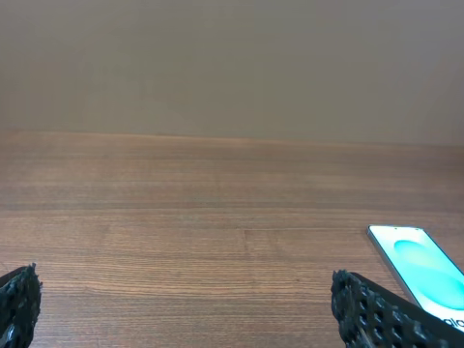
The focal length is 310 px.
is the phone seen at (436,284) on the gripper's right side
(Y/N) Y
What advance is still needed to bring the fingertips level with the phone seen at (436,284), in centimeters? Something like 16.2cm.
